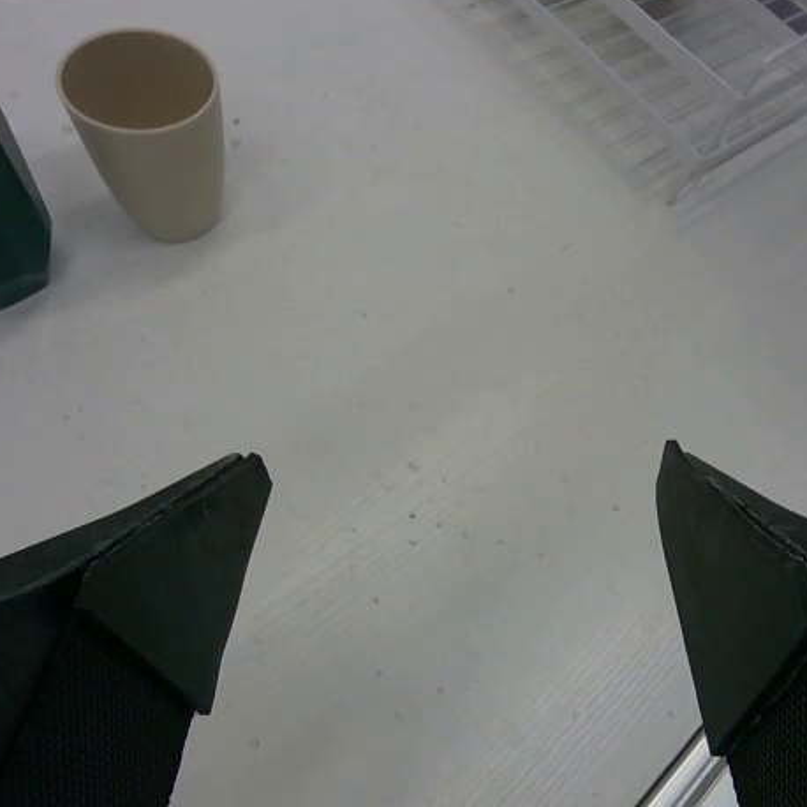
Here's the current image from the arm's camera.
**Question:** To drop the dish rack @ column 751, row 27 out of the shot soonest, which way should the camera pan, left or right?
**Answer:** left

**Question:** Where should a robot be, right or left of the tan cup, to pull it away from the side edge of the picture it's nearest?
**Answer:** right

